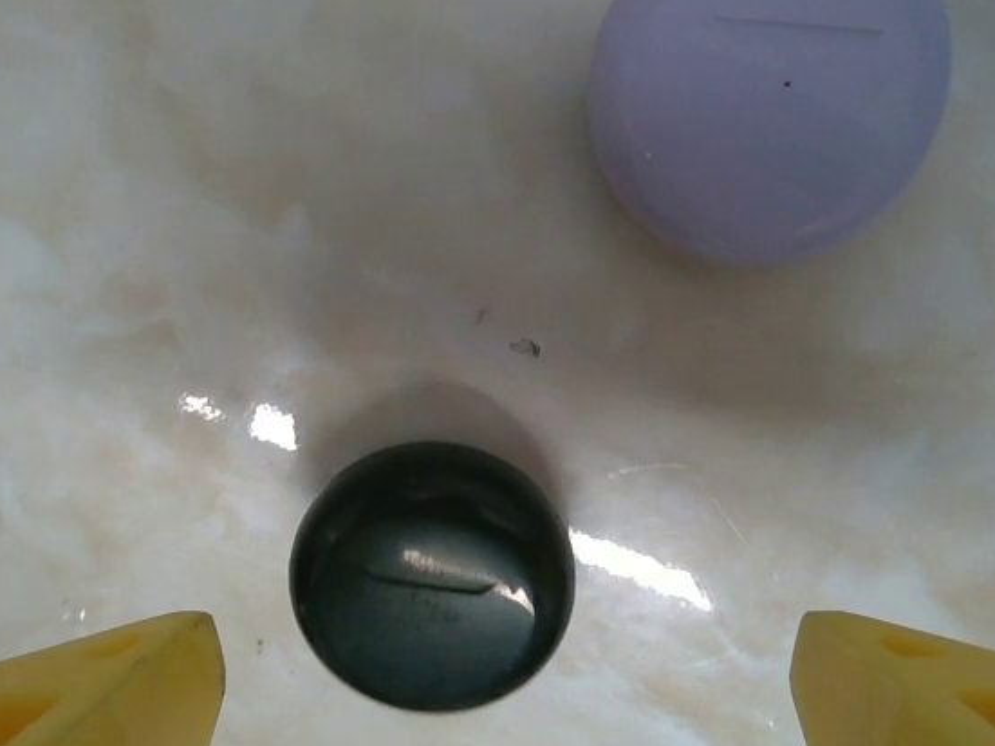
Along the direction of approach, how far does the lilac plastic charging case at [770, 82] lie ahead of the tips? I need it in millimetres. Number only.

31

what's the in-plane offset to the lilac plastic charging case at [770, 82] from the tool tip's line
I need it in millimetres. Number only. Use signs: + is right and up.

34, 67

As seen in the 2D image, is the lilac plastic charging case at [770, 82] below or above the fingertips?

above

